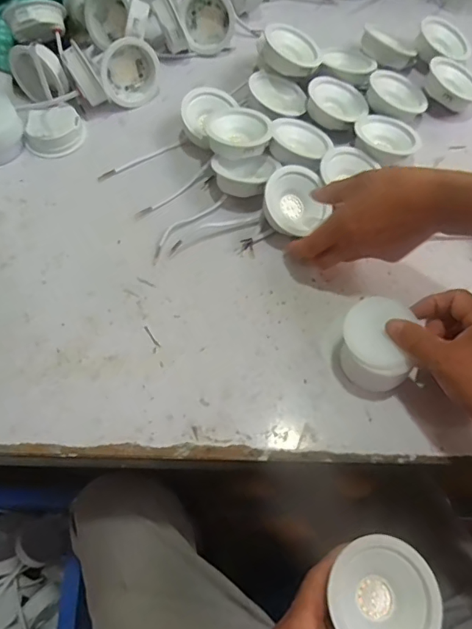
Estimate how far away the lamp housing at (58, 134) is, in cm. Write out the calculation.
Opposite edges: (24, 131), (86, 131)
Actual size ≈ 7.1 cm
Apparent size = 86 - 24 = 62 px
Focal length ≈ 490 px
Depth = focal length * actual size / apparent size = 490 * 7.1 / 62 = 56.1 cm
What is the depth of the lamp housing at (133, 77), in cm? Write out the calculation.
Opposite edges: (130, 36), (130, 109)
Actual size ≈ 8.6 cm
Apparent size = 109 - 36 = 73 px
Depth = focal length * actual size / apparent size = 490 * 8.6 / 73 = 57.7 cm
